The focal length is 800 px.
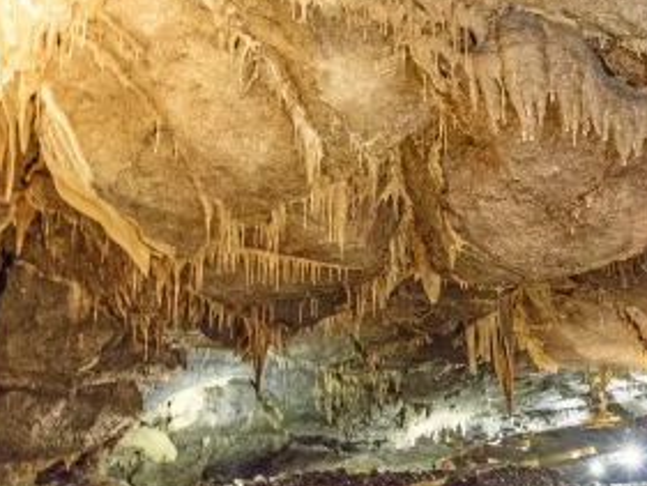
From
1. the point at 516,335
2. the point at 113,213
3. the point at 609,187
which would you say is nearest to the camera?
the point at 609,187

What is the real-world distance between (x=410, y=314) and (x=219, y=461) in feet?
20.4

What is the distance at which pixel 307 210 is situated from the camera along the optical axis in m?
6.78

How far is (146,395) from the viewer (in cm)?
1162

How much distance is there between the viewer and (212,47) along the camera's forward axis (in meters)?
5.36

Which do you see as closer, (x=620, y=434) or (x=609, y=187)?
(x=609, y=187)

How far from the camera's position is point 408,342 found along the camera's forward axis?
11789 mm

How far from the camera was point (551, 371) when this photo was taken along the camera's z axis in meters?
12.4

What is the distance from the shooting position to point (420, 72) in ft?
17.3

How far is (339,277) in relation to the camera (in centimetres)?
818

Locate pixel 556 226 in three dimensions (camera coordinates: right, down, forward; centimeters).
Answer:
(192, -13, 635)

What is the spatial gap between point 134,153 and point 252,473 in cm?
1015

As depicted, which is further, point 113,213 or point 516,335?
point 516,335

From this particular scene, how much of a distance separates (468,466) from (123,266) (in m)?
9.47

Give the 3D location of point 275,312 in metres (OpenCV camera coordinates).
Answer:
(-0.52, 0.81, 9.55)

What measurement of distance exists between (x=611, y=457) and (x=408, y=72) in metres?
12.2

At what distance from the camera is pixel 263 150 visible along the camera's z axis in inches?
240

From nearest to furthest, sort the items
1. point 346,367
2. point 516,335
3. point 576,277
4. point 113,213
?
point 113,213, point 576,277, point 516,335, point 346,367

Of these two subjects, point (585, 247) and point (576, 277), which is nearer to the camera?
point (585, 247)

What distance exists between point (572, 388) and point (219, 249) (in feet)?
26.8

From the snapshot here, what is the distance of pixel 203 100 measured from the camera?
18.9 ft

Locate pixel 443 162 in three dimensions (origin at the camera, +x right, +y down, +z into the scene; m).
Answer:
(0.94, -0.62, 6.11)

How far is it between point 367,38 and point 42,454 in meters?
6.56
